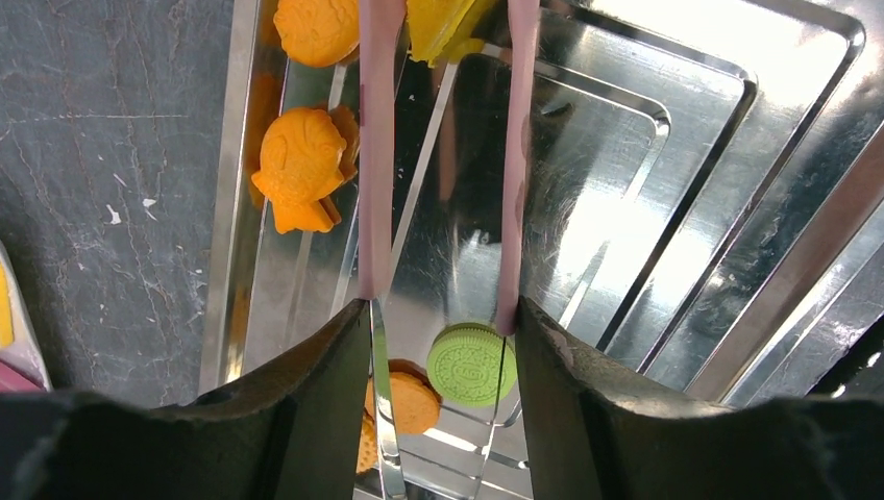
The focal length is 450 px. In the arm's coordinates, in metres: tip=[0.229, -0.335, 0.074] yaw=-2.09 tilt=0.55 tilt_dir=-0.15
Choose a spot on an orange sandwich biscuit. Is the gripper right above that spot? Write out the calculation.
Orange sandwich biscuit: at (415, 401)
Where the gripper would land: (472, 244)
Offset right in the image ≈ -0.028 m
Offset up in the image ≈ -0.088 m
Image right, in the arm's axes = (cos(yaw), sin(yaw)) = (cos(-2.09), sin(-2.09)) = (-0.496, -0.868)
Image up, in the arm's axes = (-sin(yaw), cos(yaw)) = (0.868, -0.496)
Move = offset right × image right + offset up × image up = -0.028 × (-0.496, -0.868) + (-0.088) × (0.868, -0.496) = (-0.062, 0.068) m
Target = tip + move = (0.229, -0.335) + (-0.062, 0.068) = (0.167, -0.267) m
Distance to move = √((-0.062)² + 0.068²) = 0.092 m
Lined up (within 0.02 m)? 0.092 ≥ 0.02, so no
